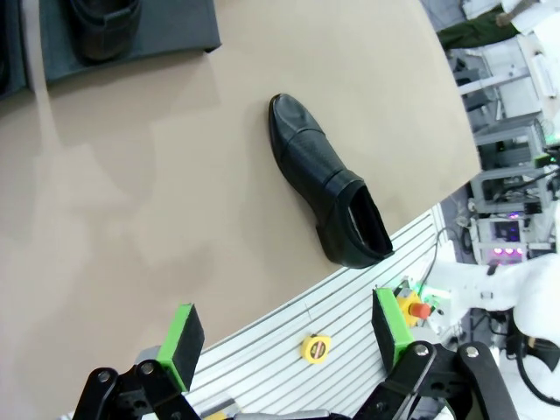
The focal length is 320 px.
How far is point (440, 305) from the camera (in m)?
0.757
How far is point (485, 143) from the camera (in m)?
2.311
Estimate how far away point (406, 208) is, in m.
0.587
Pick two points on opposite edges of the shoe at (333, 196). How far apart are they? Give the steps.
Real span ≈ 26.9 cm
Opposite edges: (278, 94), (370, 265)
Span in pixels = √((370 - 278)² + (265 - 94)²) = 194 px
